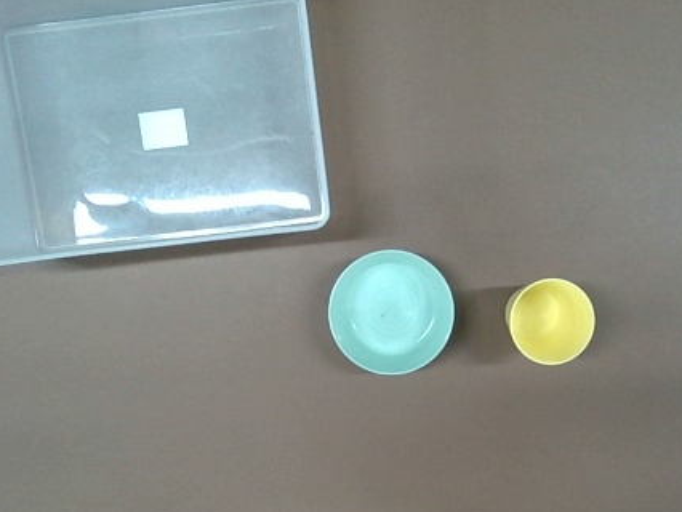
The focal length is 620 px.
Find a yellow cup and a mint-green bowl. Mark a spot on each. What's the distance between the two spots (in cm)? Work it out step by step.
Yellow cup: at (551, 320), depth ~ 58.9 cm
Mint-green bowl: at (389, 311), depth ~ 63.3 cm
Offset across the image ~ 15.4 cm
Depth offset = 63.3 - 58.9 = 4.4 cm
Straight-line distance = sqrt(offset across the image**2 + depth offset**2) = sqrt(15.4**2 + 4.4**2) = 16.0 cm
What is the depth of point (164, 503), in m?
0.664
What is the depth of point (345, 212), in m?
0.622
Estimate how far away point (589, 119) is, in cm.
60.7
